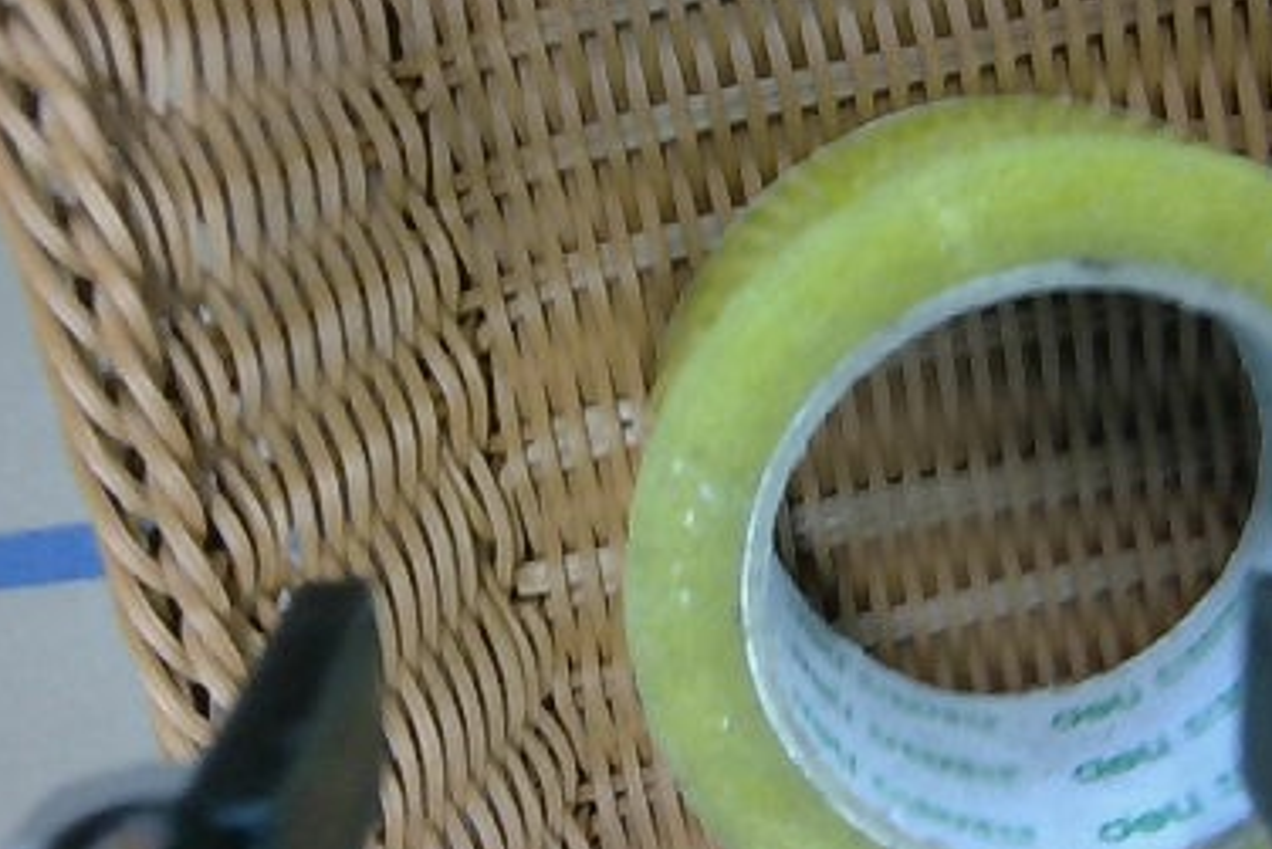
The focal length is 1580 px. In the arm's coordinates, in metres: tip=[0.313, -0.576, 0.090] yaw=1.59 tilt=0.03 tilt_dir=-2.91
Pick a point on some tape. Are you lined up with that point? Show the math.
Tape: pixel (1043, 840)
Spot straight below the gripper: (801, 529)
Offset right in the image ≈ 0.032 m
Offset up in the image ≈ -0.048 m
Image right, in the arm's axes = (cos(yaw), sin(yaw)) = (cos(1.59), sin(1.59)) = (-0.019, 1.000)
Image up, in the arm's axes = (-sin(yaw), cos(yaw)) = (-1.000, -0.019)
Move = offset right · image right + offset up · image up = 0.032 · (-0.019, 1.000) + (-0.048) · (-1.000, -0.019) = (0.047, 0.033) m
New position = tip + move = (0.313, -0.576) + (0.047, 0.033) = (0.360, -0.543) m
Length of the move = √(0.047² + 0.033²) = 0.057 m
Lined up (within 0.02 m)? 0.057 ≥ 0.02, so no
